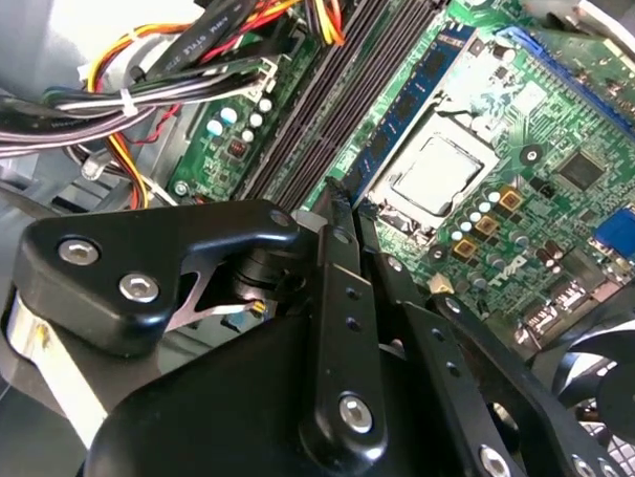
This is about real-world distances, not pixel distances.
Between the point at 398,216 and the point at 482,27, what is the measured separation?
0.099m

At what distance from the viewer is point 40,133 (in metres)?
0.135

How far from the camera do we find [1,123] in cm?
12.7

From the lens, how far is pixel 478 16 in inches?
7.29

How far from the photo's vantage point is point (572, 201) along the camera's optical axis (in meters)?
0.234

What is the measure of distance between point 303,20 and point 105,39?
0.108 metres

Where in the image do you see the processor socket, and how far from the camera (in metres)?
(437,175), 0.220 metres

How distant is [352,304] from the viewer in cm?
8.9

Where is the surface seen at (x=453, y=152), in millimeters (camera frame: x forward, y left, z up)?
(214, -69, 44)

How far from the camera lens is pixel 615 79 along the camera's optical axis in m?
0.149

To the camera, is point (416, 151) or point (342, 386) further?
point (416, 151)

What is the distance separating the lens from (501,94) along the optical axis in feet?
0.667

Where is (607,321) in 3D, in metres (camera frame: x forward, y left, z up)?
(0.208, -0.145, -0.042)

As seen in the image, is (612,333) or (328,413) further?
(612,333)

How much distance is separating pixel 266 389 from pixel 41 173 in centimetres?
17.2

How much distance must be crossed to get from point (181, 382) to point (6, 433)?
0.608 feet

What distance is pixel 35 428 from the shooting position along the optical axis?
19.5 cm

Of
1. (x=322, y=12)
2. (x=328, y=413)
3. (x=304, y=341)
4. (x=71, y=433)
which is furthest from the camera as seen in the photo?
(x=71, y=433)
